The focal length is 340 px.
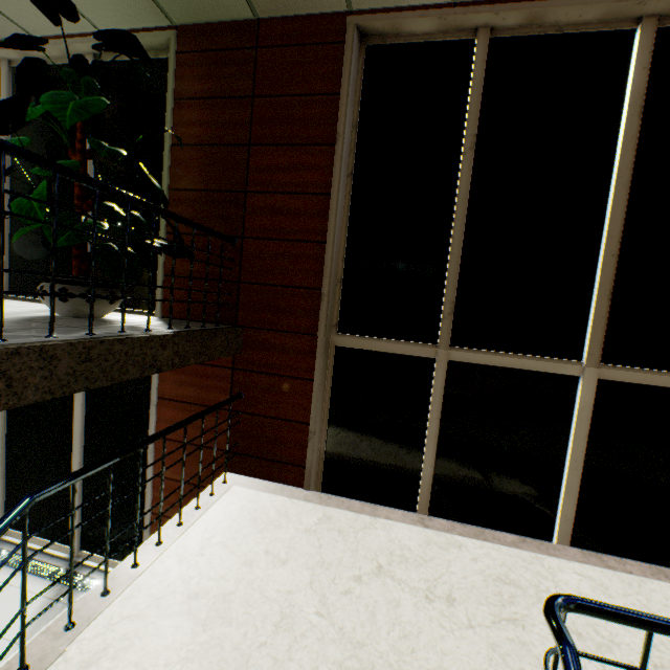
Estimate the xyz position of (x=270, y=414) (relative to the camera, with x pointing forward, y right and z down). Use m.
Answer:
(3.84, -0.74, 0.91)

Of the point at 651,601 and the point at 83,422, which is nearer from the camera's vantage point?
the point at 651,601

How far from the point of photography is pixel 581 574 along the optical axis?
114 inches

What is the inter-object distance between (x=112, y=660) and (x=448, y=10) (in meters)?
5.56

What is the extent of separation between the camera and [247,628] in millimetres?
2137

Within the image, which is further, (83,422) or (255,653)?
(83,422)

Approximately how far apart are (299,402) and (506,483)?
7.69ft

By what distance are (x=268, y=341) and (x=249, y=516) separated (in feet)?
5.80

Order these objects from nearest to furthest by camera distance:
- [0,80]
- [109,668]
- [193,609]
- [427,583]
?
[109,668]
[193,609]
[427,583]
[0,80]

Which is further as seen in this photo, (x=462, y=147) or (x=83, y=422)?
(x=83, y=422)

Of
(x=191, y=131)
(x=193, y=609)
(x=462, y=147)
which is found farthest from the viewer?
(x=191, y=131)

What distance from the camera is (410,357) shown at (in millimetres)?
3641

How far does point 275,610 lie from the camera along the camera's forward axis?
2.28 m

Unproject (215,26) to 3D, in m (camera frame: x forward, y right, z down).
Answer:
(3.69, -1.32, -3.39)

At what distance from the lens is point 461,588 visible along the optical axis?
262 centimetres

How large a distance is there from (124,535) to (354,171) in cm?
558

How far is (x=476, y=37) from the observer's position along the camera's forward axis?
3262 mm

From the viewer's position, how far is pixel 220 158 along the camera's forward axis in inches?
148

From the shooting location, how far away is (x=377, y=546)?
299 cm

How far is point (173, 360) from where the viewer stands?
2.72 m

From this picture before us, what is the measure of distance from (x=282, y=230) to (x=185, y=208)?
122 centimetres

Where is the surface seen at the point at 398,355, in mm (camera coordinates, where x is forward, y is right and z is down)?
(3668, 693, 224)

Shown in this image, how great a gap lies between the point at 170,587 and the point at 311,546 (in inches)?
43.5
